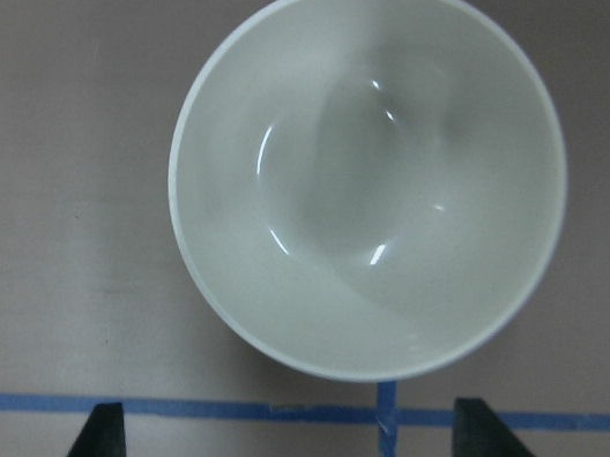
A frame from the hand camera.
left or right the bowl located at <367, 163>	right
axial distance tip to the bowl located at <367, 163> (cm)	12
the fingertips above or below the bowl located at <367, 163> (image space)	below
